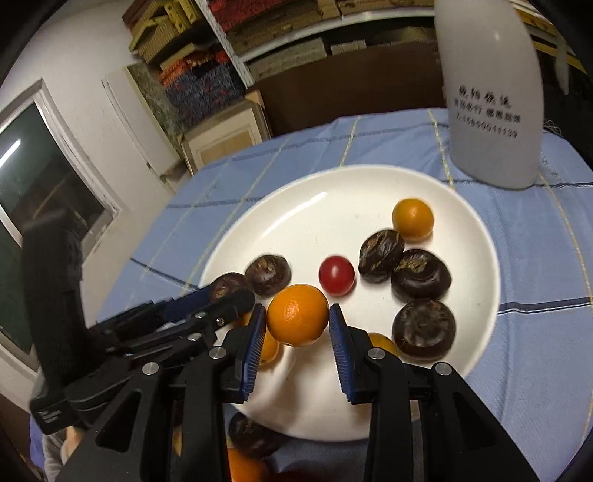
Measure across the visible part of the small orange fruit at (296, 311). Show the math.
Real span ≈ 3.5 cm
Edge pixels: (296, 284), (298, 347)
Span in pixels = sqrt((298 - 296)^2 + (347 - 284)^2) = 63 px
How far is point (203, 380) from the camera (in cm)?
6.1
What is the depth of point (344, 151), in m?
0.348
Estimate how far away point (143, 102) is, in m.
0.944
